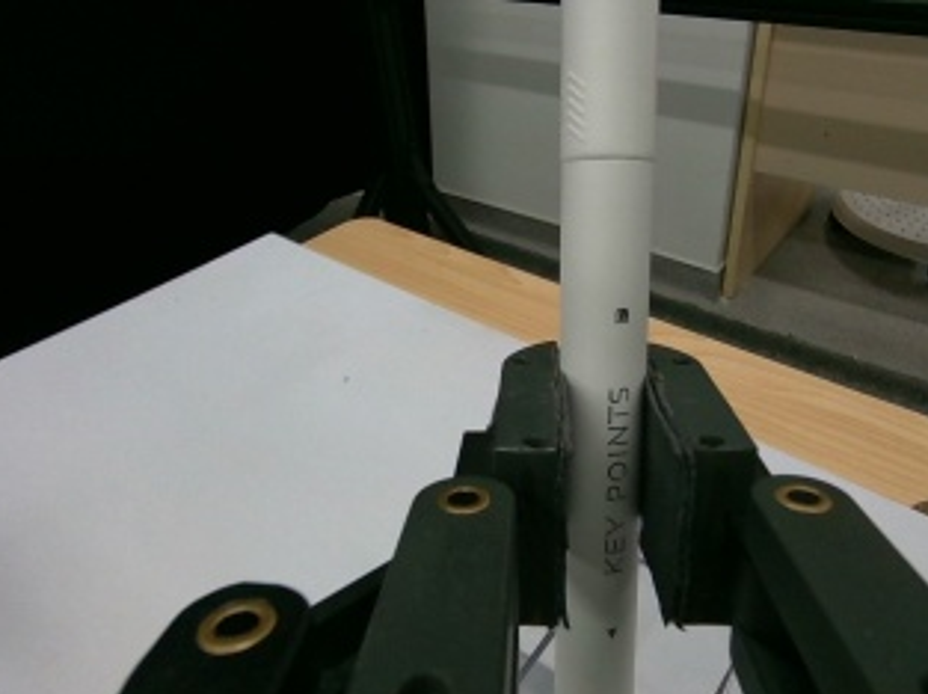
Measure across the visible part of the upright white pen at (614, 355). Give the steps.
Actual size ~ 1.2 cm
Edge pixels: (561, 355), (644, 356)
Size in pixels = sqrt((644 - 561)**2 + (356 - 355)**2) = 83 px
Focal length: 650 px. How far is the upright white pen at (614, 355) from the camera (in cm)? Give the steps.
Distance = focal length * actual size / size in pixels = 650 * 1.2 / 83 = 9.4 cm
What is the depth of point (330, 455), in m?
0.36
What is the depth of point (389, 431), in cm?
36.9
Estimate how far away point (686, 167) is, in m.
1.43
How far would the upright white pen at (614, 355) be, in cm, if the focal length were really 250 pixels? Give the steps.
Distance = focal length * actual size / size in pixels = 250 * 1.2 / 83 = 3.6 cm
